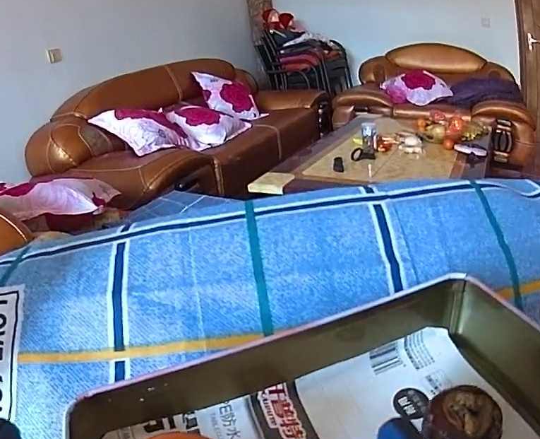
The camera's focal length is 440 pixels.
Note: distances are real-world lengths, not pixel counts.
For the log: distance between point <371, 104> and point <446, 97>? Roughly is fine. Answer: 23 inches
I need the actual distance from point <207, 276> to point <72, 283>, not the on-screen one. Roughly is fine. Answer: 3 inches
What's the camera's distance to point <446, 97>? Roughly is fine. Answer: 118 inches
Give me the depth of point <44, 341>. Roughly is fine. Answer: 8 inches
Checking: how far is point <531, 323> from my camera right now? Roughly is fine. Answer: 6 inches
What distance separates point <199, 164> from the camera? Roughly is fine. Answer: 78 inches
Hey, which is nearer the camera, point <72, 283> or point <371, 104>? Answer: Point <72, 283>
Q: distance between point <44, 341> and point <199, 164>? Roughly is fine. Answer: 71 inches
